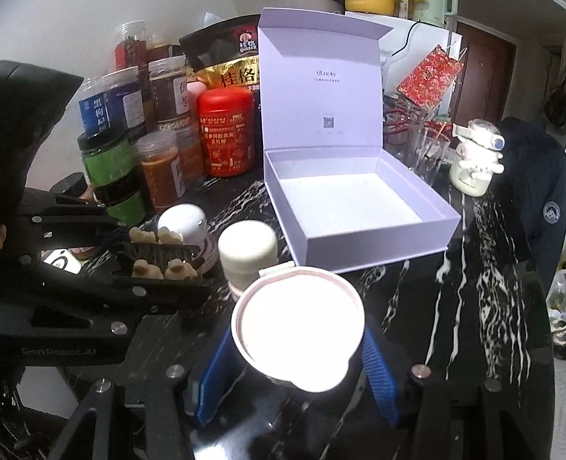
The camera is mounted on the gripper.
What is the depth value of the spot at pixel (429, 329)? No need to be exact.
approximately 0.23 meters

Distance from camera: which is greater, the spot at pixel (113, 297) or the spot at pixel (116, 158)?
the spot at pixel (116, 158)

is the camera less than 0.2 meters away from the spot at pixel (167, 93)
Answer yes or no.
no

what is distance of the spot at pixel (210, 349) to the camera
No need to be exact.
approximately 0.09 meters

